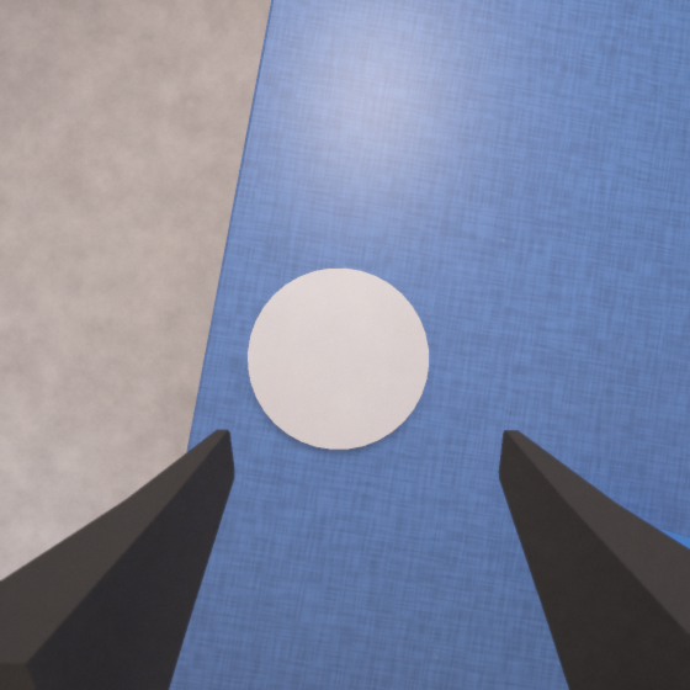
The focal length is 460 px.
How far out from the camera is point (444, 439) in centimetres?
25.2

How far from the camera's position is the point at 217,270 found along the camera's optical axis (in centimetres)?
91.5

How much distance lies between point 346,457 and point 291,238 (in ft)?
0.41

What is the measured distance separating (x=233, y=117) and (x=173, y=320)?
0.43 meters

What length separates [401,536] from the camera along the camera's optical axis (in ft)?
0.82

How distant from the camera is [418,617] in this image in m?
0.25

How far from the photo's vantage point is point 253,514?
0.808 feet

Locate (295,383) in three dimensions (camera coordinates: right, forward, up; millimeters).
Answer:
(-27, 246, -21)

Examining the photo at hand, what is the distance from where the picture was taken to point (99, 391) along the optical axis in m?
0.90

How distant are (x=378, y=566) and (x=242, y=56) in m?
1.01

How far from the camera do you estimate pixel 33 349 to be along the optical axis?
2.941 ft

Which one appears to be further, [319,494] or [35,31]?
[35,31]

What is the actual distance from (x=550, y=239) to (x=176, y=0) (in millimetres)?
1041

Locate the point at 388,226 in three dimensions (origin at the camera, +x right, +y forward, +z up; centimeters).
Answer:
(2.4, 25.5, 6.7)

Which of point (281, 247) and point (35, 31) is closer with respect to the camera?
point (281, 247)

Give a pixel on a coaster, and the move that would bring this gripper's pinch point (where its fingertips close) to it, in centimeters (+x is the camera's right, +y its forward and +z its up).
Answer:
[338, 359], offset (-0.8, 14.2, 1.7)

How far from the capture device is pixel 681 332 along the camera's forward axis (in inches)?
10.18
